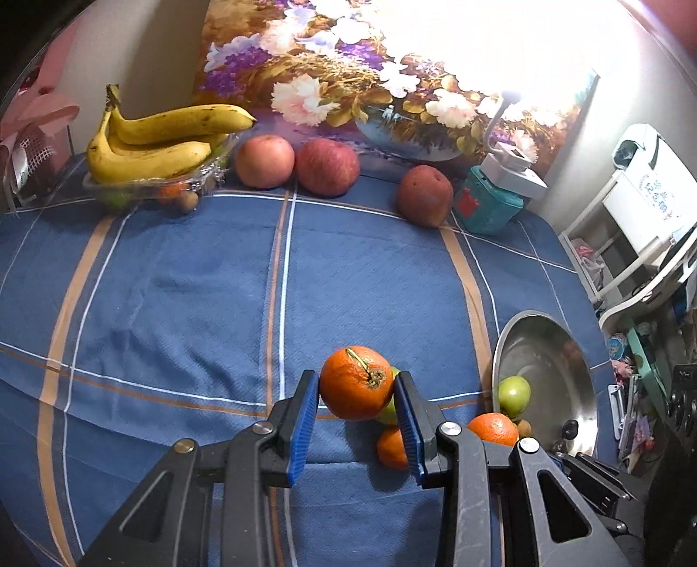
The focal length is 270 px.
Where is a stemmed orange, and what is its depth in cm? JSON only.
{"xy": [356, 383], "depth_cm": 11.1}
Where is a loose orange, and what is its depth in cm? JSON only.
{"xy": [392, 447], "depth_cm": 16.6}
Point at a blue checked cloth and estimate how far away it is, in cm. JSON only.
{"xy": [174, 284], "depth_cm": 19.8}
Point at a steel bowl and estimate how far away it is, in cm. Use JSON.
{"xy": [562, 340], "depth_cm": 28.3}
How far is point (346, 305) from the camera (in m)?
0.238
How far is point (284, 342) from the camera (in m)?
0.206
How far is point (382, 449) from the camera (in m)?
0.169
